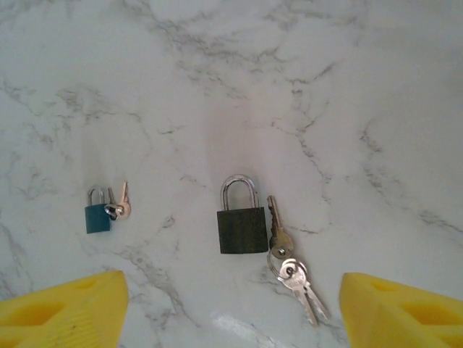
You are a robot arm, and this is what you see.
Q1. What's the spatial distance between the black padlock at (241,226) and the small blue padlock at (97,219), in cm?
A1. About 14.1 cm

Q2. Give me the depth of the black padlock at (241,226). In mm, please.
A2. About 179 mm

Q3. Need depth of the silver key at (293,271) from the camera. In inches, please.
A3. About 6.8 in

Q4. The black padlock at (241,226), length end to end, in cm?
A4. About 5.0 cm

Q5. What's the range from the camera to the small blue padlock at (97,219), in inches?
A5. About 9.7 in

